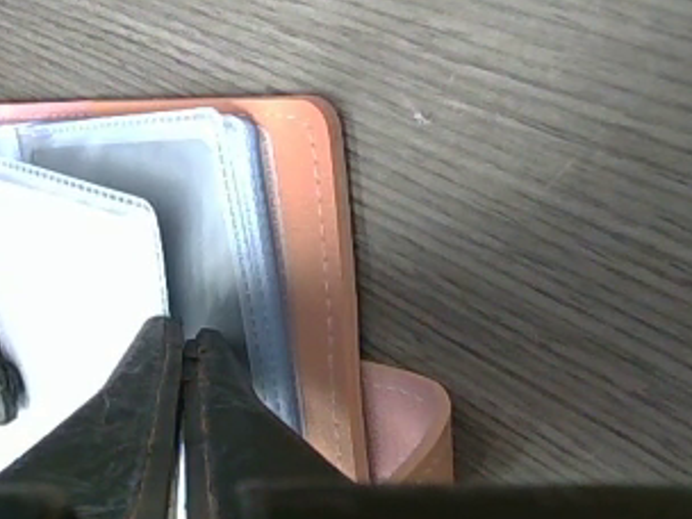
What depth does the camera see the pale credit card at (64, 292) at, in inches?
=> 6.6
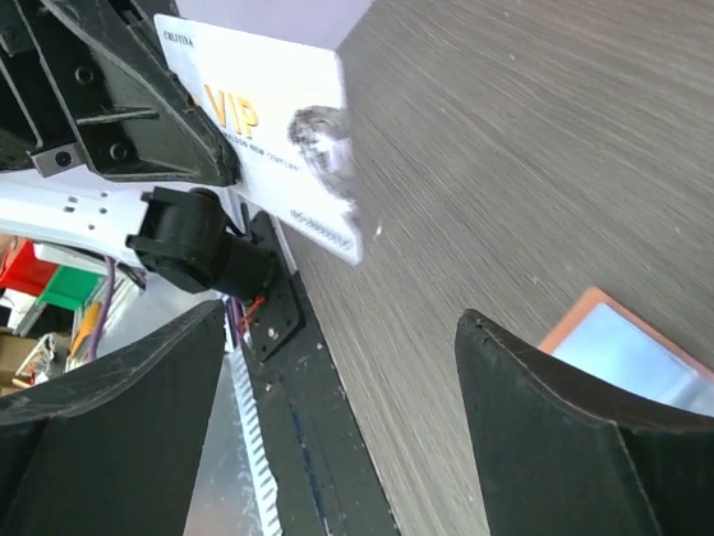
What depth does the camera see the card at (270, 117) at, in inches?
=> 4.9
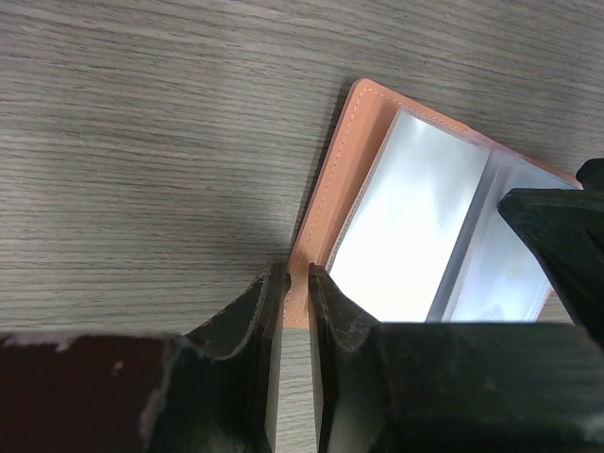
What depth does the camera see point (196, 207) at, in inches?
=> 5.3
